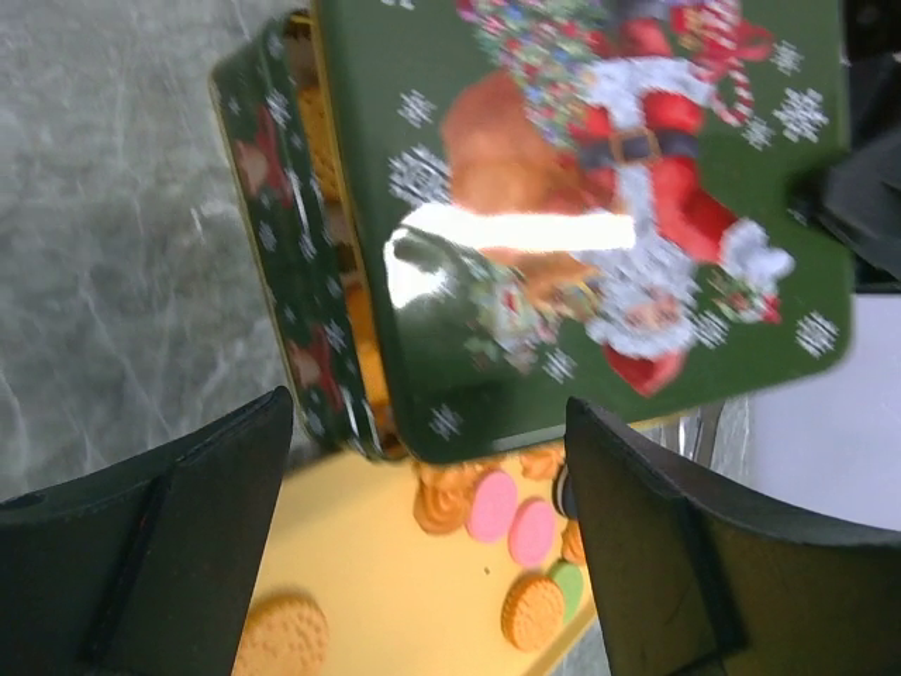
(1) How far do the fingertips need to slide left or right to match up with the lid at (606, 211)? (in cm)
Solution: right 5.4 centimeters
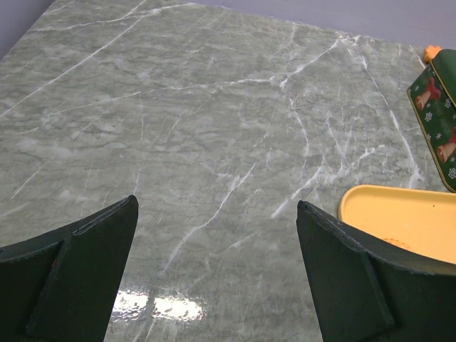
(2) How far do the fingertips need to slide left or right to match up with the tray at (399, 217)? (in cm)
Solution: right 16.7 centimeters
